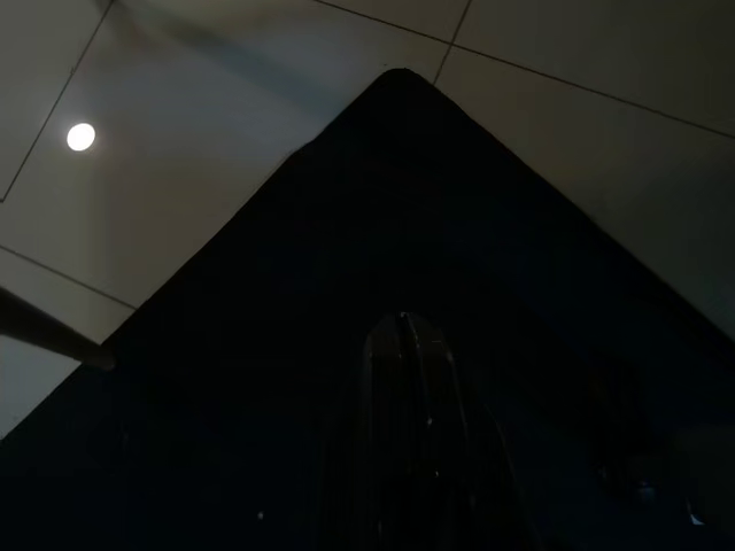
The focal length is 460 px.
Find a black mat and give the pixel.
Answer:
(288, 346)

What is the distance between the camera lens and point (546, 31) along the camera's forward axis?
77.5 cm

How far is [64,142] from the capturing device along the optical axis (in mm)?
783

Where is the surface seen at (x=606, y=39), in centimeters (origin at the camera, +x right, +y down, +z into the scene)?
(41.3, -41.7, 79.1)

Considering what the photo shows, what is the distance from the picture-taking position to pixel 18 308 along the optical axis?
36.7 cm

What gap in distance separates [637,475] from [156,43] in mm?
1013

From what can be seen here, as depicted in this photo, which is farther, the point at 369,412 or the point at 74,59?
the point at 74,59

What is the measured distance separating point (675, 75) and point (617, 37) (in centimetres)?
12.1

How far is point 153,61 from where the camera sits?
802 mm

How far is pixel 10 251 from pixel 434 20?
79.7 cm

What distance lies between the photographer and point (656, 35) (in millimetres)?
802

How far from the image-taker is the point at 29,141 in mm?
786

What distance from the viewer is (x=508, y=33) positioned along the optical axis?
0.764 meters

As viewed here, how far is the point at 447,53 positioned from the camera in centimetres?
75.3

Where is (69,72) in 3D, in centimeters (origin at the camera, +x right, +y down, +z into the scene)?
(-52.8, -36.5, 80.1)

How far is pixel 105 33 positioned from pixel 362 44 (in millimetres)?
460

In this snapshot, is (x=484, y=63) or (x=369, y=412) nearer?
(x=369, y=412)
